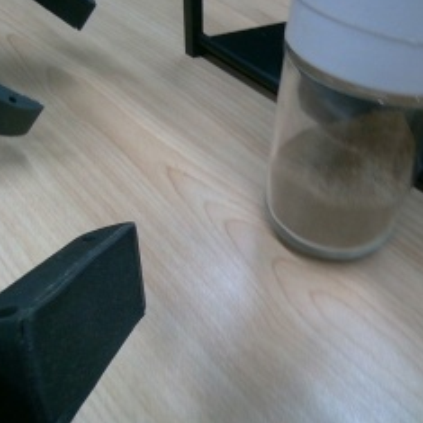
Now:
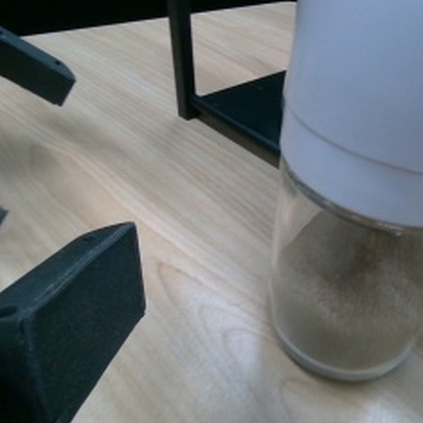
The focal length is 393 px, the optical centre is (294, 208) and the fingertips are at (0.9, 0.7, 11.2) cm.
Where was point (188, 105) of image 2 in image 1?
[195, 43]
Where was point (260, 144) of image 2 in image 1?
[260, 82]
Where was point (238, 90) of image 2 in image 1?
[242, 35]
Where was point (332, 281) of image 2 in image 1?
[321, 170]
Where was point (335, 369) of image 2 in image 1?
[320, 247]
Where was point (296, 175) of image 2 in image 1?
[298, 56]
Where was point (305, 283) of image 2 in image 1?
[299, 170]
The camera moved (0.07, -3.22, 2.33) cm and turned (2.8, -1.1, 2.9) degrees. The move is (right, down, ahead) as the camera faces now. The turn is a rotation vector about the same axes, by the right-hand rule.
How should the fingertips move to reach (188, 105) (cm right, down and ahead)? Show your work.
Match in image 1: (195, 43)
Lens distortion: small
Without the rotation = (195, 43) rotated by (-2.8, 1.1, -2.9) degrees = (197, 71)
Parallax in y = 71 - 105 = -34 px
Pixels from centre = 71 - 208 = -137 px
Depth = (focal length * move down - pixels from centre * move ahead) / parallax = (393 * (-3.22) - (-137) * 2.33) / (-34) = (-1265.46 - (-319.21)) / (-34) = -946.25 / (-34) = 27.8 cm
Right of the camera = (x - centre x) * depth / focal length = (188 - 294) * 27.8 / 393 = -7.5 cm
Down from the camera = (y - centre y) * depth / focal length = (105 - 208) * 27.8 / 393 = -7.3 cm
From the fingertips = (right, down, depth) - fingertips = (-7.5, -7.3, 27.8) - (0.9, 0.7, 11.2) = (-8.4, -8.0, 16.6) cm
Is that point where the fingertips would close? no
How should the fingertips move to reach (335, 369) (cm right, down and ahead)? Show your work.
Match in image 1: (320, 247)
Lens distortion: small
Without the rotation = (320, 247) rotated by (-2.8, 1.1, -2.9) degrees = (330, 265)
Parallax in y = 265 - 369 = -104 px
Pixels from centre = 265 - 208 = 57 px
Depth = (focal length * move down - pixels from centre * move ahead) / parallax = (393 * (-3.22) - 57 * 2.33) / (-104) = (-1265.46 - 132.81) / (-104) = -1398.27 / (-104) = 13.4 cm
Right of the camera = (x - centre x) * depth / focal length = (335 - 294) * 13.4 / 393 = 1.4 cm
Down from the camera = (y - centre y) * depth / focal length = (369 - 208) * 13.4 / 393 = 5.5 cm
From the fingertips = (right, down, depth) - fingertips = (1.4, 5.5, 13.4) - (0.9, 0.7, 11.2) = (0.5, 4.8, 2.2) cm
Is that point where the fingertips would close? no
